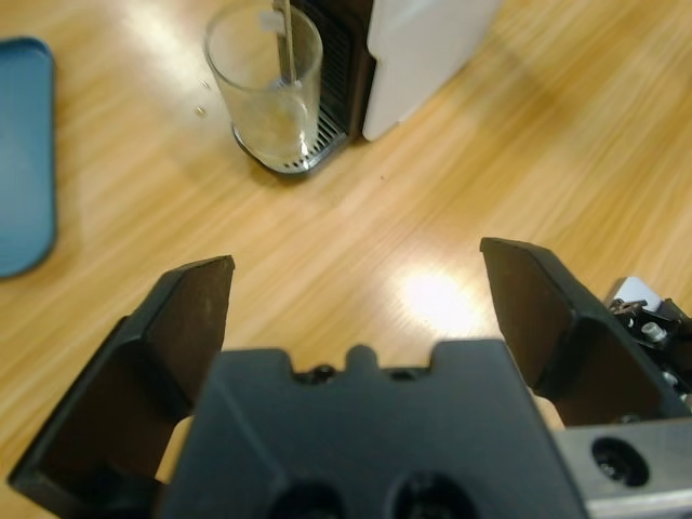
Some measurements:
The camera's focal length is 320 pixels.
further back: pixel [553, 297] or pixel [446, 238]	pixel [446, 238]
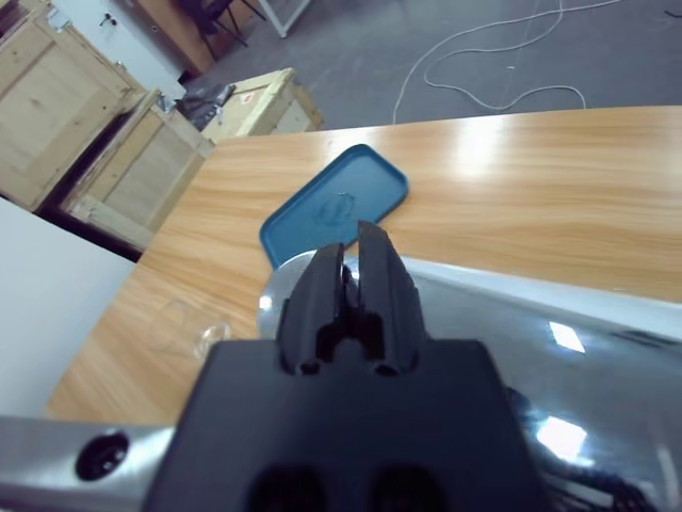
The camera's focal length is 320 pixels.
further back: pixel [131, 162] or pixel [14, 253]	pixel [131, 162]
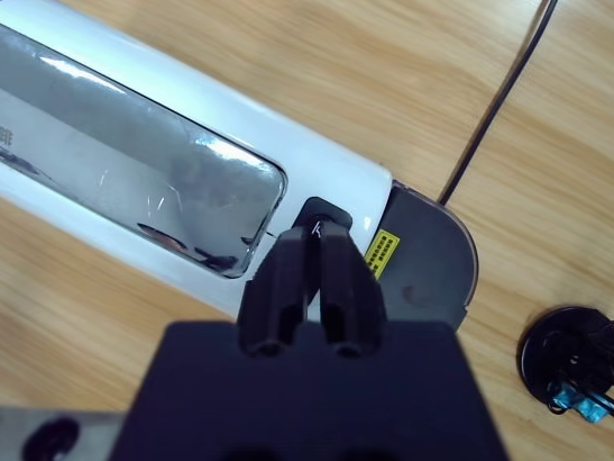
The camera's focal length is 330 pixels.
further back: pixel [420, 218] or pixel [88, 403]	pixel [88, 403]
